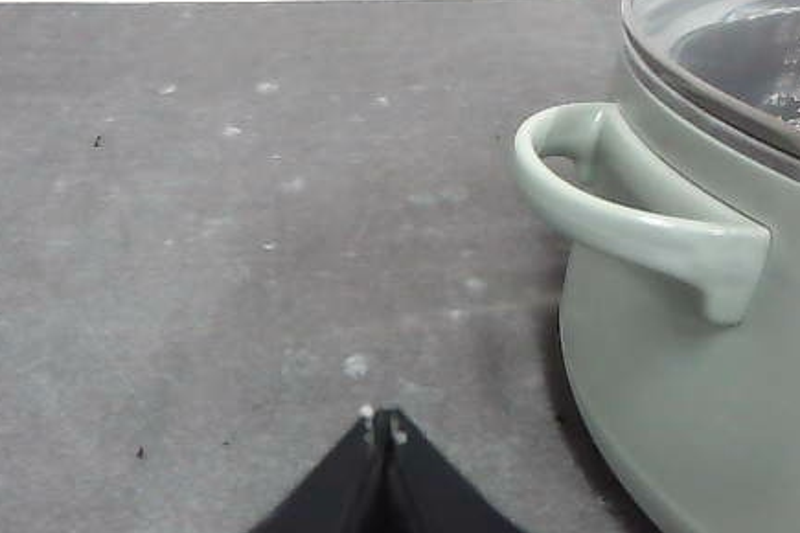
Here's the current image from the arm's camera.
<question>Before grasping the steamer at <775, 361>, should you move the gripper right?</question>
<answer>yes</answer>
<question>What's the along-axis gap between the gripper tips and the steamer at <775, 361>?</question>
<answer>50 millimeters</answer>
